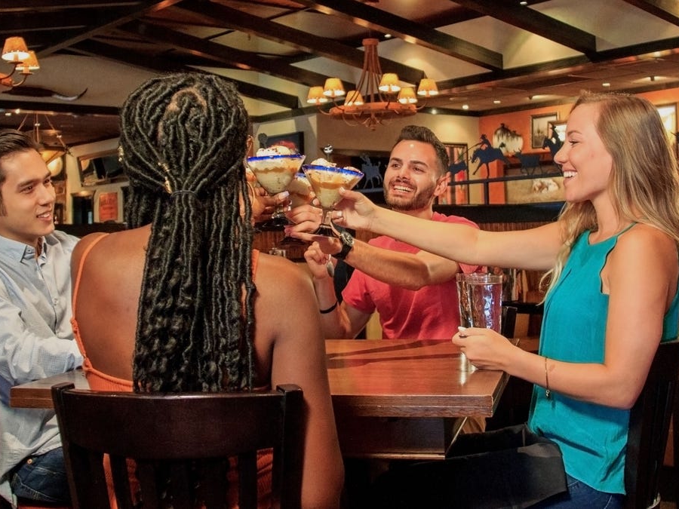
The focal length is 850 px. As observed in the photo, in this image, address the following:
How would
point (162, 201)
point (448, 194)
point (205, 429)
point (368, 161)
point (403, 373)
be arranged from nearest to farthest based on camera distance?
1. point (205, 429)
2. point (162, 201)
3. point (403, 373)
4. point (368, 161)
5. point (448, 194)

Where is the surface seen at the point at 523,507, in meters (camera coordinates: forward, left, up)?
(1.75, -0.37, -0.52)

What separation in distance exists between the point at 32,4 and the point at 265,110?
599 cm

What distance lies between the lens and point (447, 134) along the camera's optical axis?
14.0m

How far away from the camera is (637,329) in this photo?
1.67 m

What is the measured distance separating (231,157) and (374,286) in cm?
157

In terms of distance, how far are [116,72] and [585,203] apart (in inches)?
493

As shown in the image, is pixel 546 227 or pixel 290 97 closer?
pixel 546 227

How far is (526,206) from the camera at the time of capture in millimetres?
5010

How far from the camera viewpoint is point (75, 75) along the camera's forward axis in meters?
13.2

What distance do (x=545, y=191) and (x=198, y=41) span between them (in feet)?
18.8

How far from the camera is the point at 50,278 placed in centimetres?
244

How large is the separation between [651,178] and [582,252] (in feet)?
0.72

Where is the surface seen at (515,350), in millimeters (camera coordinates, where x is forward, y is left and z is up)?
(1783, -364, -198)

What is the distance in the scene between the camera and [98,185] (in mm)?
17402

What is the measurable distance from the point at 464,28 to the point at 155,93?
10.8m

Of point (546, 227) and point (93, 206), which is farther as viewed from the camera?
point (93, 206)

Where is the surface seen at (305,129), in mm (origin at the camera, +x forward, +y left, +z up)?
(13700, 540, 2011)

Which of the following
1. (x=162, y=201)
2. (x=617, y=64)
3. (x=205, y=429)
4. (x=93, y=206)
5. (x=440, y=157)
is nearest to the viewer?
(x=205, y=429)

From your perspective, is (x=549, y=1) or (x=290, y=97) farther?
(x=290, y=97)

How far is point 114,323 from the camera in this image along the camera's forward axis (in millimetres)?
1440

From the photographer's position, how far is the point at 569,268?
195 centimetres

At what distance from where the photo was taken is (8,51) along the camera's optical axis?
7001mm
